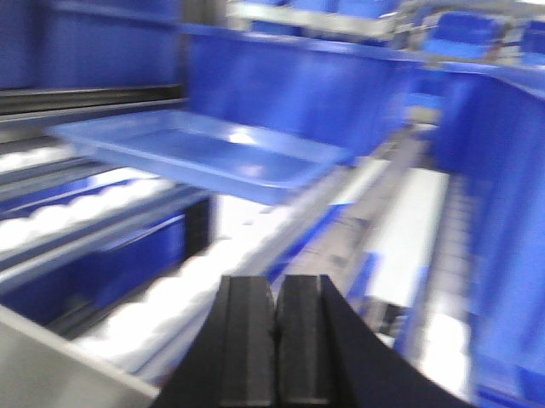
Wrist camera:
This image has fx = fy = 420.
What is the depth value of pixel (295,277) (cm)? Roughly is fine.
=> 11
Between pixel (464,131) and pixel (303,255), which is further from where the shot was taken?
=> pixel (464,131)
What is the depth value of pixel (335,159) (cm)? Roughly is fine.
=> 56
Depth reading at pixel (203,42) (cm)? Roughly is fine.
=> 70
Could you work out the distance between pixel (134,256) and pixel (203,42) (cm)? Roughly is fine.
=> 56
